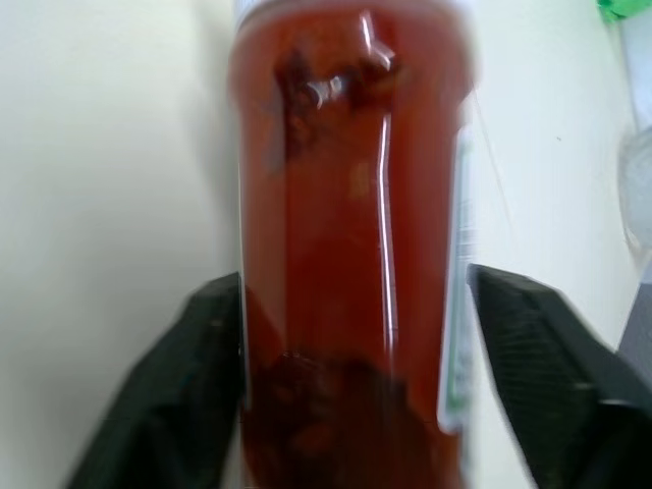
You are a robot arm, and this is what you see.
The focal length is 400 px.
I need to know: is point column 493, row 306 over 4 centimeters from the camera? Answer: Yes
what's the real distance point column 493, row 306 to point column 344, row 263
(in cm) Number only. Answer: 3.5
Which sits closer to the camera, point column 211, row 474 or point column 136, row 99, in this frame? Answer: point column 211, row 474
I wonder if point column 114, row 171 is further away from the camera than point column 201, row 356. Answer: Yes
how far away is point column 534, row 316 from the camera in this shot
(in cm) Number only. Answer: 7.1
Estimate how far from the lens point column 344, row 263 is. (in cm) Number only. Answer: 7.1
distance from point column 136, row 99 to point column 211, row 474 (cm)? Number only. Answer: 8.7
Quick check: how far is point column 201, row 356 from point column 534, row 316 (cm)? Number only. Answer: 5.8
